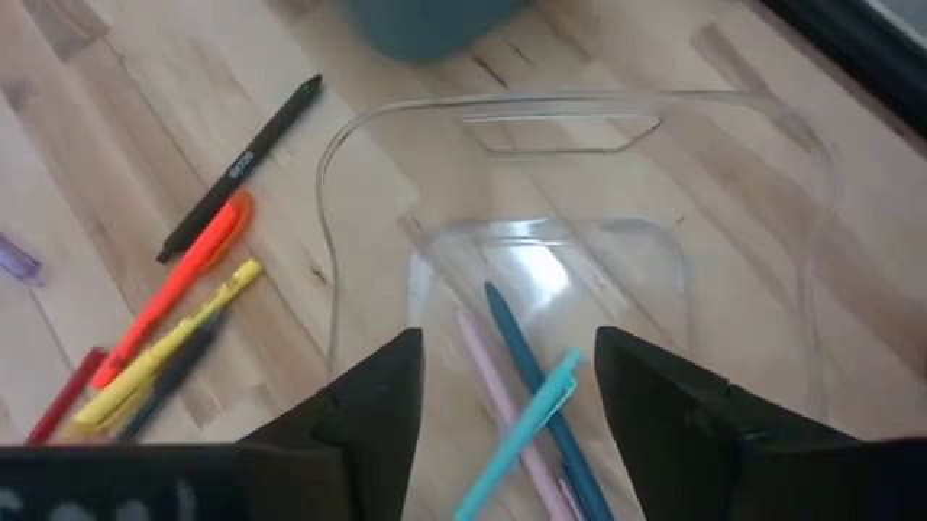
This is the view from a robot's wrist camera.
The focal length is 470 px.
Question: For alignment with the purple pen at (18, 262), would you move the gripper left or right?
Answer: Hmm, left.

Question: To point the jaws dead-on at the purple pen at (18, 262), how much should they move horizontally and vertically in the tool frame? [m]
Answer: The gripper should go 0.284 metres to the left and 0.044 metres down.

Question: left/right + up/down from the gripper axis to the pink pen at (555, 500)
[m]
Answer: The sideways and vertical offset from the gripper's axis to the pink pen at (555, 500) is 0.034 metres to the right and 0.133 metres down.

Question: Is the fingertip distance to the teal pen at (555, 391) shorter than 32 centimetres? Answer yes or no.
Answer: Yes

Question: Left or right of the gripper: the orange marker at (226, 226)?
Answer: Easy: left.

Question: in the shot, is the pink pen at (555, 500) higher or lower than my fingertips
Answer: The pink pen at (555, 500) is lower in the shot.

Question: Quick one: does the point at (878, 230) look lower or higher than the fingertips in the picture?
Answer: The point at (878, 230) is higher in the picture.

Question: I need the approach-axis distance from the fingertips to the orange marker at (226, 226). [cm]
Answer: 16.4 centimetres more.

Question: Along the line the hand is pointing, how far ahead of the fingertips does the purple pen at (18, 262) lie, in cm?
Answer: 17.0 centimetres or so.

